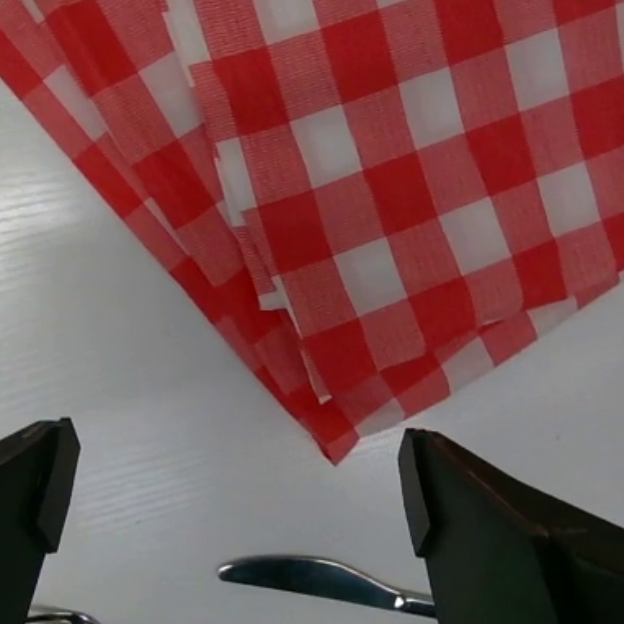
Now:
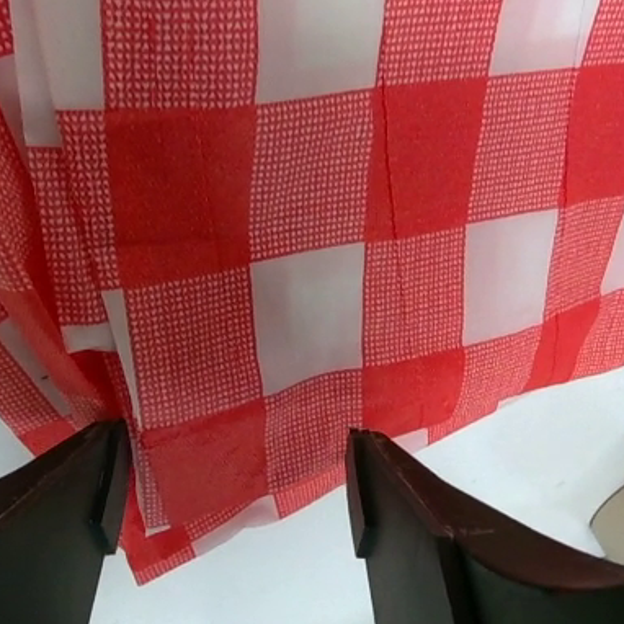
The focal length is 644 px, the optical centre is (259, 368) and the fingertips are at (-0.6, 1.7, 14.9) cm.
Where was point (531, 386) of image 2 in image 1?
[531, 302]
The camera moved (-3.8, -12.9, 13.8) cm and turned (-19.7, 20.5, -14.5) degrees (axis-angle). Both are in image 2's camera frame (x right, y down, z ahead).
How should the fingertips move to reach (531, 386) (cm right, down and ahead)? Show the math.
Same point in image 1: (531, 302)
Lens distortion: small
With the camera's turn undone = (531, 302) rotated by (19.7, -20.5, 14.5) degrees = (333, 121)
Parallax in y = 121 - 386 = -265 px
Pixels from centre = 121 - 368 = -247 px
Depth = (focal length * move down - pixels from centre * move ahead) / parallax = (644 * (-12.9) - (-247) * 13.8) / (-265) = (-8307.6 - (-3408.6)) / (-265) = -4899 / (-265) = 18.5 cm
Right of the camera = (x - centre x) * depth / focal length = (531 - 259) * 18.5 / 644 = 7.8 cm
Down from the camera = (y - centre y) * depth / focal length = (386 - 368) * 18.5 / 644 = 0.5 cm
From the fingertips = (right, down, depth) - fingertips = (7.8, 0.5, 18.5) - (-0.6, 1.7, 14.9) = (8.4, -1.2, 3.6) cm
Would the fingertips close on that exact spot? no
